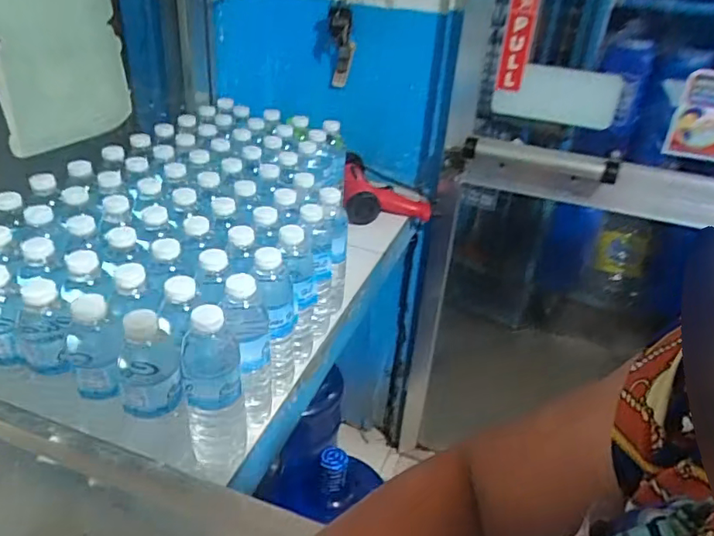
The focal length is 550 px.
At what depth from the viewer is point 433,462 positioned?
0.424 m

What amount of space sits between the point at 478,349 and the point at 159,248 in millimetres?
1917

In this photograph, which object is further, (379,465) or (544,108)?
(379,465)

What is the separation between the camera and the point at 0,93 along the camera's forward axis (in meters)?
0.735

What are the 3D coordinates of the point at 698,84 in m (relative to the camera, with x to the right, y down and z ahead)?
(0.611, -0.328, 0.984)

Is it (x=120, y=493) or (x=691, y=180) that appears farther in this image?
(x=691, y=180)

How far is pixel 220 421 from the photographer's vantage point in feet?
2.008

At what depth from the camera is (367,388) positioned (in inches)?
63.48

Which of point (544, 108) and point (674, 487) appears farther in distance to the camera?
point (544, 108)

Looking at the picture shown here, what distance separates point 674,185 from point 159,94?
3.467 feet

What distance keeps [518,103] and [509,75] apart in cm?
5.6

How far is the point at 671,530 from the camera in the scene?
233mm

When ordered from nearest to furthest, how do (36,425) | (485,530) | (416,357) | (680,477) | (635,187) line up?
(680,477), (485,530), (36,425), (635,187), (416,357)

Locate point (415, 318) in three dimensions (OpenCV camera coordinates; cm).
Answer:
(16.2, 14.0, 152.1)

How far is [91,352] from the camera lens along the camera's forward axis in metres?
0.578

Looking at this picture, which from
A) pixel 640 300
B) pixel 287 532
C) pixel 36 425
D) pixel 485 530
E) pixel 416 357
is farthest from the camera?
pixel 640 300

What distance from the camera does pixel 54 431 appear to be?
612 millimetres

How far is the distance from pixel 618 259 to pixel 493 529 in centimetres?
210.6

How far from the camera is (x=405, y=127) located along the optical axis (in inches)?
48.56

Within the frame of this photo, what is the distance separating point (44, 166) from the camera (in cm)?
76.9

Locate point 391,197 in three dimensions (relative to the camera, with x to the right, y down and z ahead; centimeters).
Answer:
(7.5, -15.4, 119.3)

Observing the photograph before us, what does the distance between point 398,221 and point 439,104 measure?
0.269 meters

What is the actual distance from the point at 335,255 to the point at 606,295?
187.6cm
